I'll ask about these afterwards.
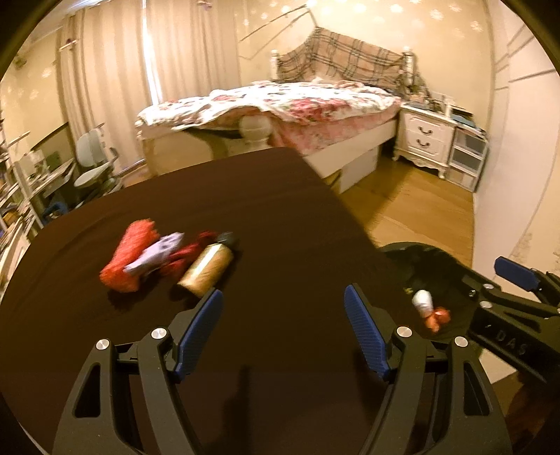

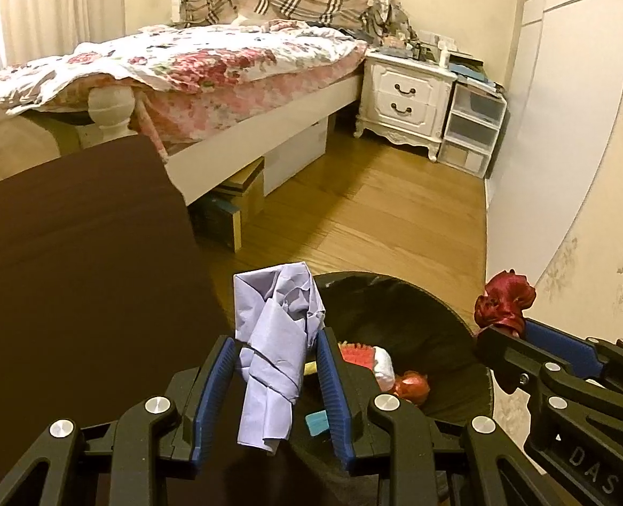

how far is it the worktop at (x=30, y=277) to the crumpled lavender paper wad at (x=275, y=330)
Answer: Estimated: 19.5 cm.
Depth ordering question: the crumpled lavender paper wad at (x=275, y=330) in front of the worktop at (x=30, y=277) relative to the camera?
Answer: Yes.
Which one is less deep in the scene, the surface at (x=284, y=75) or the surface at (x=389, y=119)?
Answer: Looks like the surface at (x=284, y=75).
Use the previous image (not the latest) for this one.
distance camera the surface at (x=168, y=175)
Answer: 37.5 cm from the camera.
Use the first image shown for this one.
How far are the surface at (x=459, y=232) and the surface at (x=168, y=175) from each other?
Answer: Roughly 147.9 cm.
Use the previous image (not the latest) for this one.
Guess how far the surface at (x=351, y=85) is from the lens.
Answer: I'd say 137.2 cm.
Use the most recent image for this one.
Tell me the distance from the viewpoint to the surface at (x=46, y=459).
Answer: I'd say 4.1 cm.
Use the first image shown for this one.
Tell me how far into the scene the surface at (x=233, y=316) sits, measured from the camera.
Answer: It's 15.4 cm away.
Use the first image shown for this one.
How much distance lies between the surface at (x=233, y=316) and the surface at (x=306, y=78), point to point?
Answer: About 281.0 cm apart.
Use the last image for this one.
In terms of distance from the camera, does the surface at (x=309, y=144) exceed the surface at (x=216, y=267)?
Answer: Yes.
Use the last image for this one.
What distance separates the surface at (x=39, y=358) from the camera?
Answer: Looks like 12.7 cm.
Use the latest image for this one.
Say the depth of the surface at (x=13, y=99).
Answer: Depth: 57.8 cm.
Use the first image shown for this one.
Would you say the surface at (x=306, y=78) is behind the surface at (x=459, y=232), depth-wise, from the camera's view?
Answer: Yes.
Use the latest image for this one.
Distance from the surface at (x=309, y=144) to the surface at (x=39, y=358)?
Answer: Just about 149.5 cm.
